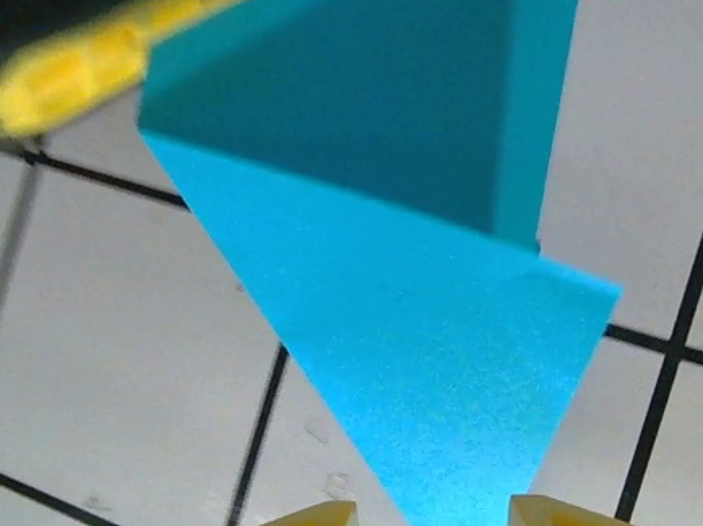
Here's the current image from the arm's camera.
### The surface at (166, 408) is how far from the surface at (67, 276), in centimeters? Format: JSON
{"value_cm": 5.3}

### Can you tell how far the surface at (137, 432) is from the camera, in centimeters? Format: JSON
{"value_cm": 19.5}

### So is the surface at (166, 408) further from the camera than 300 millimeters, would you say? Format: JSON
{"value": false}

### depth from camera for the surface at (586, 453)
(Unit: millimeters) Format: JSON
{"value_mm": 156}

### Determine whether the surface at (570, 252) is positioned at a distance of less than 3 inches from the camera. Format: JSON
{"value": false}

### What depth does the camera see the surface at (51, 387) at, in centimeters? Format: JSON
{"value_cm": 20.6}

